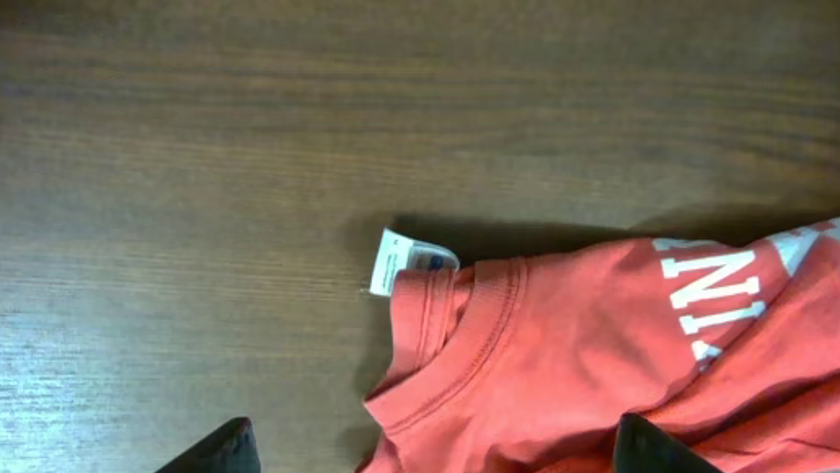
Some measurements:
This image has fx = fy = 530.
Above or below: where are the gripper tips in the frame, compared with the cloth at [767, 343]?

below

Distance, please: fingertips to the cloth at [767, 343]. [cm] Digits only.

21.3

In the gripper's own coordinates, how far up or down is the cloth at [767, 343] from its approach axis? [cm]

down 7.1

